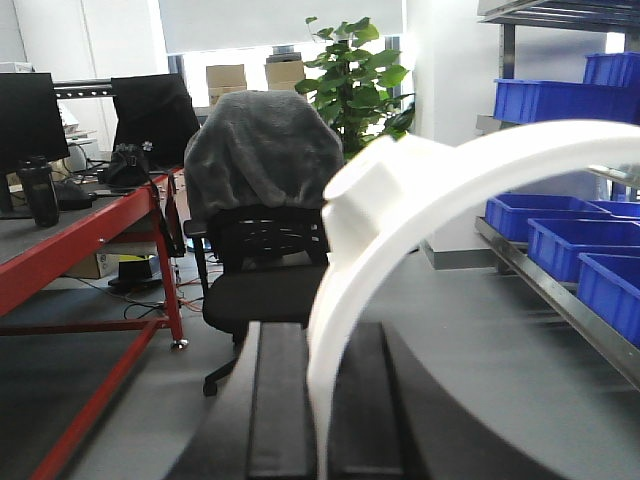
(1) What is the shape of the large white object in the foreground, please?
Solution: A curved arc
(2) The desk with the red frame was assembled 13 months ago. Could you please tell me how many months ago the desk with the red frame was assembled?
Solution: The desk with the red frame was assembled 13 months ago.
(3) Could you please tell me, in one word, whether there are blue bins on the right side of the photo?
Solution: Yes
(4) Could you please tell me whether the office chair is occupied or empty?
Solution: No one is sitting in the office chair, so it is empty.
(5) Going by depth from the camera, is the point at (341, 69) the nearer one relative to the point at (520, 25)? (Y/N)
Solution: N
